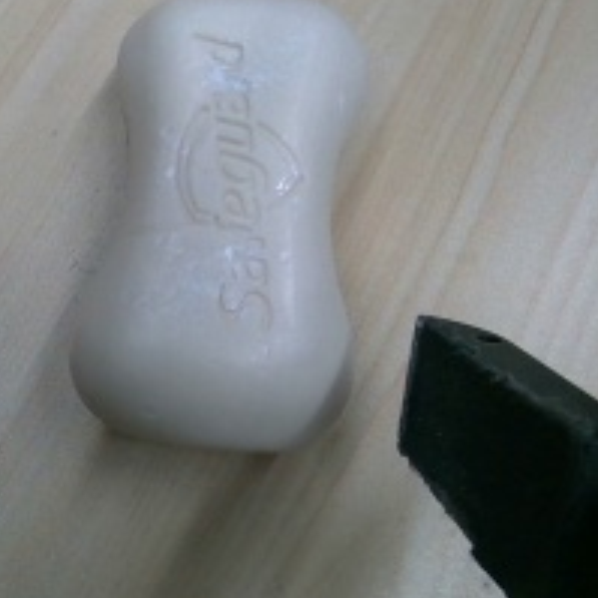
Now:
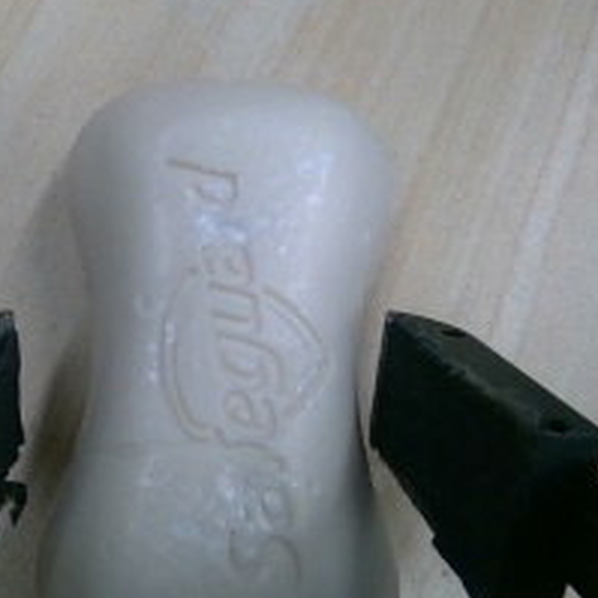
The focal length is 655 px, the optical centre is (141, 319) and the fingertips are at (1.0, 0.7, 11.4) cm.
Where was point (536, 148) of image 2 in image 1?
[500, 72]
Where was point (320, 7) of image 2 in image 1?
out of view
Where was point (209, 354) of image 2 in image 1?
[213, 165]
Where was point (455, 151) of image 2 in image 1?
[432, 71]
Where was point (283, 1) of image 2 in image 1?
out of view
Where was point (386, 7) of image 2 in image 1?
out of view
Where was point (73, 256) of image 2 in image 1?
[117, 134]
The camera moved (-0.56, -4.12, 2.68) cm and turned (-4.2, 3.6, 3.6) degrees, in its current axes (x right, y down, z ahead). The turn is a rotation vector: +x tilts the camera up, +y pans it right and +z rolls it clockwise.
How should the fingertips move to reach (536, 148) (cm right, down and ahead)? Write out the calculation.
Same point in image 1: (500, 72)
Lens distortion: small
With the camera's turn undone = (500, 72) rotated by (4.2, -3.6, -3.6) degrees = (441, 3)
Parallax in y = 3 - 148 = -145 px
Pixels from centre = 3 - 319 = -316 px
Depth = (focal length · move down - pixels from centre · move ahead) / parallax = (655 · (-4.12) - (-316) · 2.68) / (-145) = (-2698.6 - (-846.88)) / (-145) = -1851.72 / (-145) = 12.8 cm
Right of the camera = (x - centre x) · depth / focal length = (536 - 141) · 12.8 / 655 = 7.7 cm
Down from the camera = (y - centre y) · depth / focal length = (148 - 319) · 12.8 / 655 = -3.3 cm
From the fingertips = (right, down, depth) - fingertips = (7.7, -3.3, 12.8) - (1.0, 0.7, 11.4) = (6.7, -4.0, 1.4) cm
Would closing now pinch that exact spot? no
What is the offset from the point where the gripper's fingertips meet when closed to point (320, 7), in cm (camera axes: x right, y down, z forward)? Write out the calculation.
Same point in image 1: out of view, so can't triangulate
Estimated depth ≈ 13.1 cm
Right of the camera = (x - centre x) · depth / focal length = (320 - 141) · 13.1 / 655 = 3.6 cm
Down from the camera = (y - centre y) · depth / focal length = (7 - 319) · 13.1 / 655 = -6.2 cm
From the fingertips = (right, down, depth) - fingertips = (3.6, -6.2, 13.1) - (1.0, 0.7, 11.4) = (2.6, -6.9, 1.7) cm
Would closing now pinch that exact spot? no
